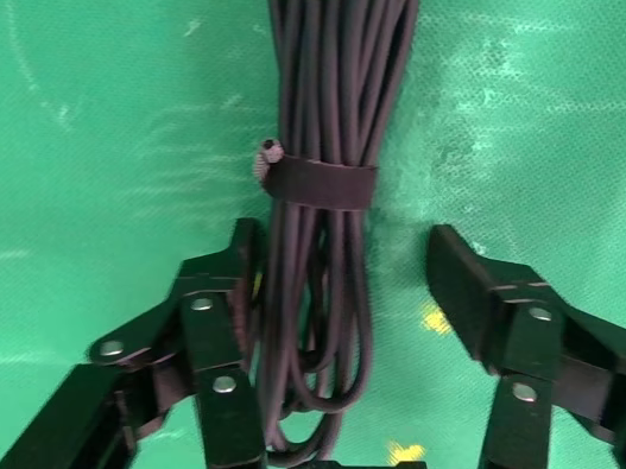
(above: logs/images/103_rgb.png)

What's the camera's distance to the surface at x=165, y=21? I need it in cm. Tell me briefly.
Approximately 14.7 centimeters.
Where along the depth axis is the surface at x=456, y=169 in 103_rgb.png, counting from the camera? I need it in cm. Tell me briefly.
Estimated at 15.8 centimeters.
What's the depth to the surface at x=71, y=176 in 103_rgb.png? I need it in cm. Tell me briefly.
The camera is 16.7 centimeters from the surface at x=71, y=176 in 103_rgb.png.
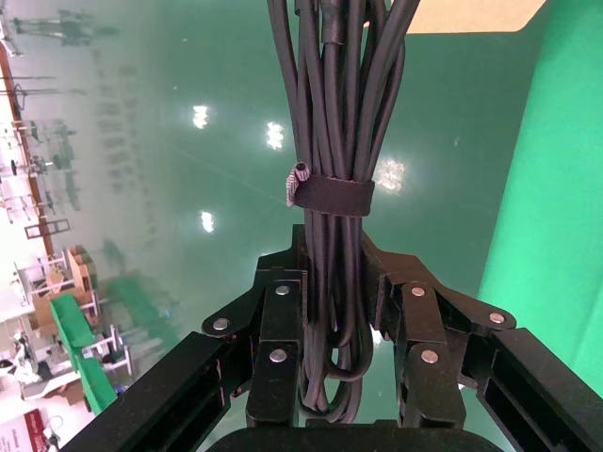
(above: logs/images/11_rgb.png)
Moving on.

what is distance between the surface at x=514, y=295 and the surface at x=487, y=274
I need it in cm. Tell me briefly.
Estimated: 4.1 centimeters.
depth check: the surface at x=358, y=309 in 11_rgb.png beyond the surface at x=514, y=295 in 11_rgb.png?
no
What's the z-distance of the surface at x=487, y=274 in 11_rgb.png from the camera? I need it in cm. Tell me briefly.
About 53.1 centimeters.
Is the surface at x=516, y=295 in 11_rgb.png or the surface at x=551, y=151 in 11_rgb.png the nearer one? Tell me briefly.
Should be the surface at x=551, y=151 in 11_rgb.png.
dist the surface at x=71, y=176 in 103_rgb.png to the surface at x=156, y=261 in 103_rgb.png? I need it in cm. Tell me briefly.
Looks like 3.9 centimeters.
